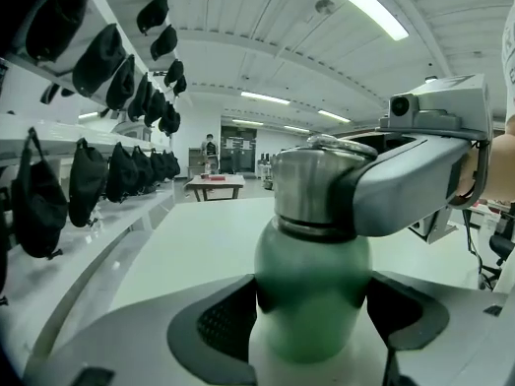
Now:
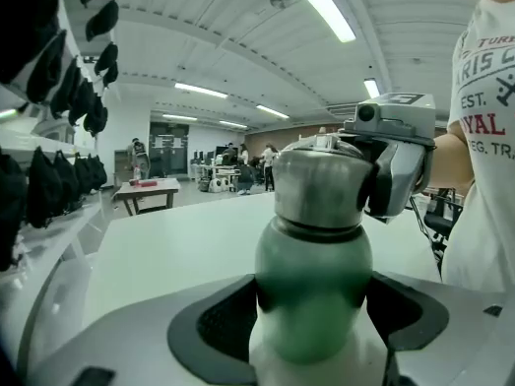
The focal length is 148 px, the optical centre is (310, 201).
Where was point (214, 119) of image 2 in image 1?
[279, 124]
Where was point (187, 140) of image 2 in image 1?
[255, 142]
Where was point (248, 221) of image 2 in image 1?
hidden
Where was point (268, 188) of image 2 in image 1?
hidden
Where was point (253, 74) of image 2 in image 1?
[313, 80]
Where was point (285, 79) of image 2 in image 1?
[344, 83]
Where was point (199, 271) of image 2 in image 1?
[235, 250]
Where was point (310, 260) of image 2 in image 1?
moved
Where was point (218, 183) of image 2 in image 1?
hidden
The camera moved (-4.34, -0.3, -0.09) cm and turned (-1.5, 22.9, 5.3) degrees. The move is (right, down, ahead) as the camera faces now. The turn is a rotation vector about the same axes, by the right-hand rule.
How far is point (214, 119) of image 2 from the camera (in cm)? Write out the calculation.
Match in image 1: (279, 124)
Lens distortion: too large to triangulate
Depth by eye ≈ 443.7 cm
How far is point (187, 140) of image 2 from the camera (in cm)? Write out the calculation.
Match in image 1: (255, 142)
Lens distortion: too large to triangulate
Depth by eye ≈ 426.4 cm
